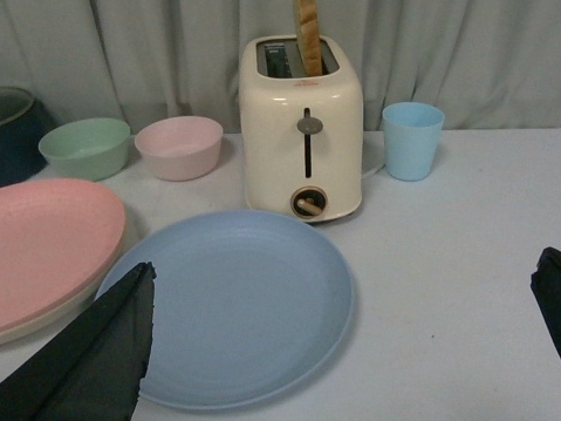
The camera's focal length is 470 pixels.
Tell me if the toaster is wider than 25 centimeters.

No

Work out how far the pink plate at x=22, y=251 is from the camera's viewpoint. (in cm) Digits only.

49

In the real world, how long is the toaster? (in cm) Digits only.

18

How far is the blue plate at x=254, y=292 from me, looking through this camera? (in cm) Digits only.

44

